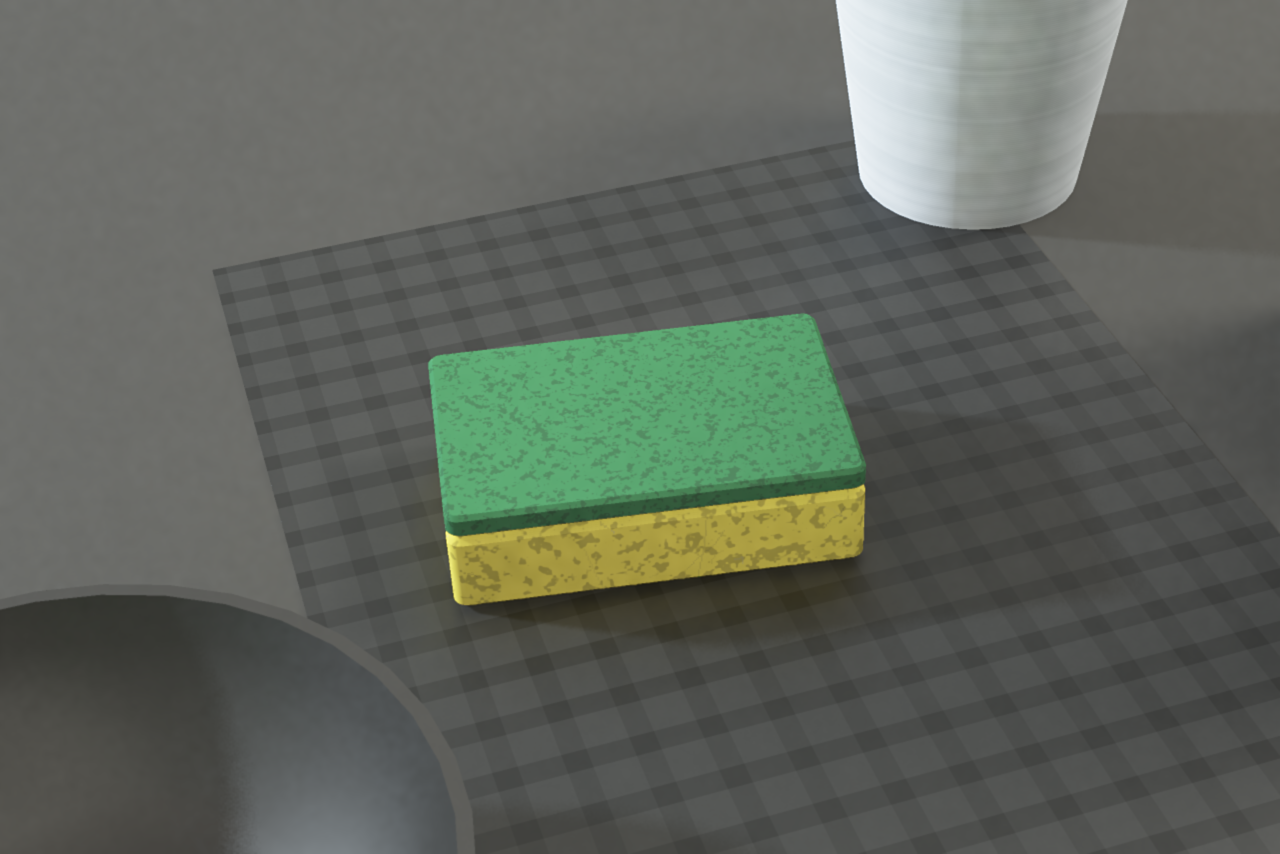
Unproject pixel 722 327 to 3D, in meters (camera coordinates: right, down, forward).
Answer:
(0.020, -0.024, 0.496)

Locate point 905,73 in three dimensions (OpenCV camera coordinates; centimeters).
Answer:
(6.9, -9.2, 54.3)

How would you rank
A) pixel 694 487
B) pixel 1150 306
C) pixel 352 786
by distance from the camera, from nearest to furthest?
1. pixel 352 786
2. pixel 694 487
3. pixel 1150 306

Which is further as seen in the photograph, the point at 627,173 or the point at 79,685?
the point at 627,173

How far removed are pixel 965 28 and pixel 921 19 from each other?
1.1cm

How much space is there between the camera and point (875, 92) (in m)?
0.56

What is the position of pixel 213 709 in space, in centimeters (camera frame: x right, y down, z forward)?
(-8.4, 5.6, 41.1)

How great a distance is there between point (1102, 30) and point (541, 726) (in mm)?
239

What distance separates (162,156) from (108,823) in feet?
0.87

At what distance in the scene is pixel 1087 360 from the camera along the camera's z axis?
52.5 cm

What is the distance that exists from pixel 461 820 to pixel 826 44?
36.2cm

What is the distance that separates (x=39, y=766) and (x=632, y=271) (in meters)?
0.22

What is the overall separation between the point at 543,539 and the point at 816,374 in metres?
0.08

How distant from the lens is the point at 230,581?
474 millimetres

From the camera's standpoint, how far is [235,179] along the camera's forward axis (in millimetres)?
608

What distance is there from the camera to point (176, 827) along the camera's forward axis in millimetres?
408

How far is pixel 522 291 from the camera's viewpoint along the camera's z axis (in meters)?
0.56

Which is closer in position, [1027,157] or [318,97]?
[1027,157]

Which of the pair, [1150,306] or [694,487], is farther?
[1150,306]

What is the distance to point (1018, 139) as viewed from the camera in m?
0.55

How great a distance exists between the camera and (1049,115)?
0.55m

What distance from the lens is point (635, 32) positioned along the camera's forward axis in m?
0.67

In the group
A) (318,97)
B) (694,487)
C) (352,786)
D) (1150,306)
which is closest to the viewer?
(352,786)
